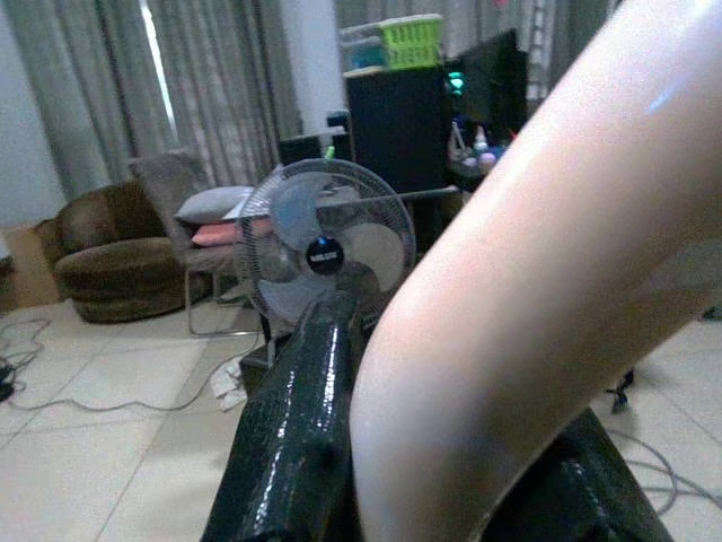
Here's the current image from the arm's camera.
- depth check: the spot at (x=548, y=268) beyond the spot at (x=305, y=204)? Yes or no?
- No
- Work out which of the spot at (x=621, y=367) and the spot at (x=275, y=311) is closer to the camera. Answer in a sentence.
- That would be the spot at (x=621, y=367).
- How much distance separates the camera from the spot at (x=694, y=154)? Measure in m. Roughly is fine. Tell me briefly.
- 0.05 metres or so.
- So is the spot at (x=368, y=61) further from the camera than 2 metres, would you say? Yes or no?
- No
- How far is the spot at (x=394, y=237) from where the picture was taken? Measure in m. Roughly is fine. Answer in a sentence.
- The spot at (x=394, y=237) sits about 1.05 metres away.
